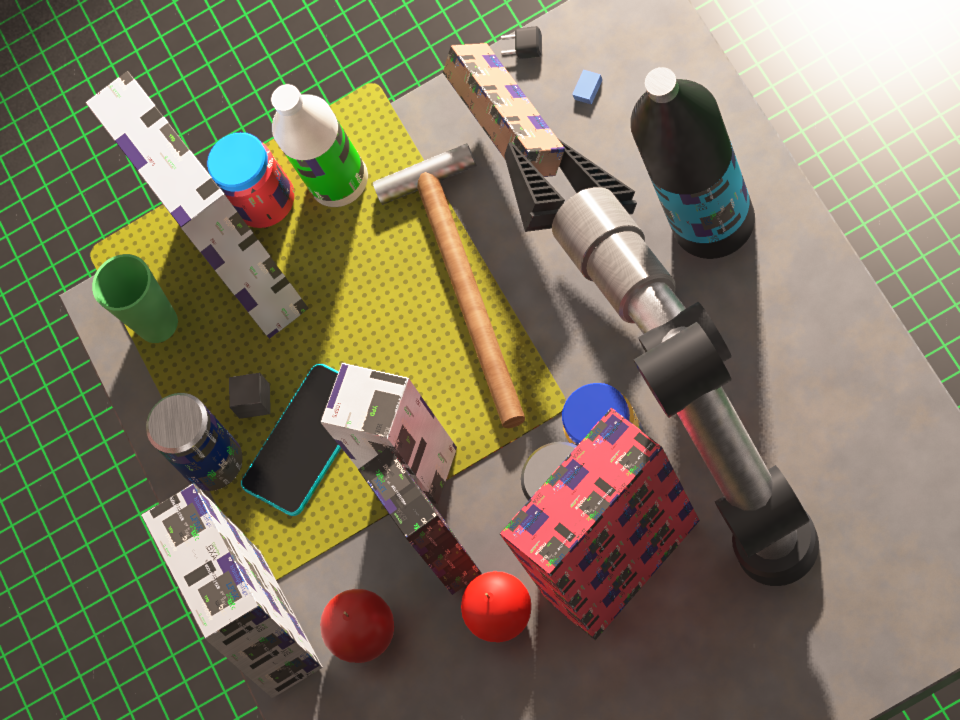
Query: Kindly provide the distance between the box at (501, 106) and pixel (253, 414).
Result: Roughly 0.42 meters in a straight line.
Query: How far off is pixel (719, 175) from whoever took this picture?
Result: The depth is 2.72 meters.
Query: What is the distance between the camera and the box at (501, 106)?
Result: Around 2.86 meters.
